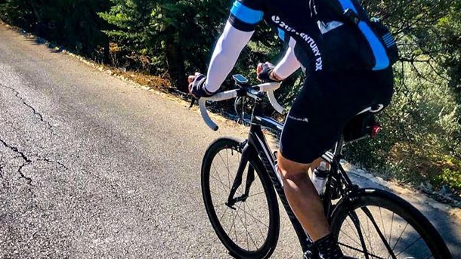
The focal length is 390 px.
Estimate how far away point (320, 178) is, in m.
2.393
